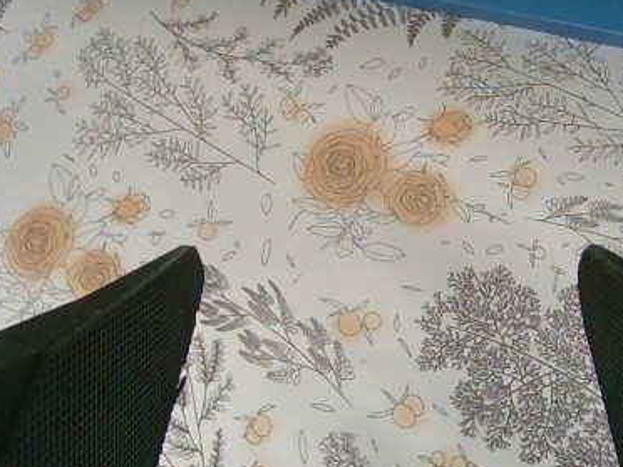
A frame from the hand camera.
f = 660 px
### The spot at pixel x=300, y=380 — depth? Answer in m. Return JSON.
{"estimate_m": 0.310}

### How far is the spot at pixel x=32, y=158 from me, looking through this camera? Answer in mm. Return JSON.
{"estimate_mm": 390}

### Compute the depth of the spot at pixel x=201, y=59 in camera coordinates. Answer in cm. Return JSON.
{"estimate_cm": 37.2}

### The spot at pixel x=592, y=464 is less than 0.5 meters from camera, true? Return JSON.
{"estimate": true}

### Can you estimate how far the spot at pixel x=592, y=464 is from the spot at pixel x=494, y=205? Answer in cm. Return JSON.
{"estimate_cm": 11.7}

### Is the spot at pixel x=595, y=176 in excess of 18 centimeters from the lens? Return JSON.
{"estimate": true}

